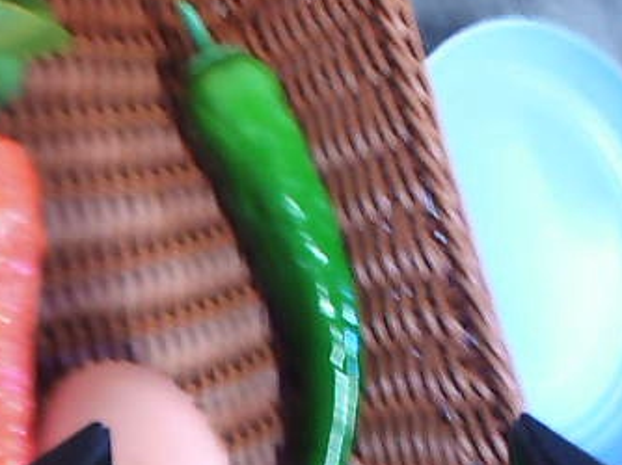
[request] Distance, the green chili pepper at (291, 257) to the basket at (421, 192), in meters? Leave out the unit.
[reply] 0.048
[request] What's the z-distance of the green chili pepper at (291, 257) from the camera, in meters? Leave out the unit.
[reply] 0.260
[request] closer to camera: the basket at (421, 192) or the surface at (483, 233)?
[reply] basket at (421, 192)
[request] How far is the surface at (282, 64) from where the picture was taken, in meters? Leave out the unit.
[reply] 0.292
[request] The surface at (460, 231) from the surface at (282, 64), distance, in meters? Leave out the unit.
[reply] 0.085
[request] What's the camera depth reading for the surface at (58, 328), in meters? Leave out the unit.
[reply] 0.238
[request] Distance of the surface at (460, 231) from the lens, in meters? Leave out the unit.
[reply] 0.268
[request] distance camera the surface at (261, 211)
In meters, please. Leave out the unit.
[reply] 0.260
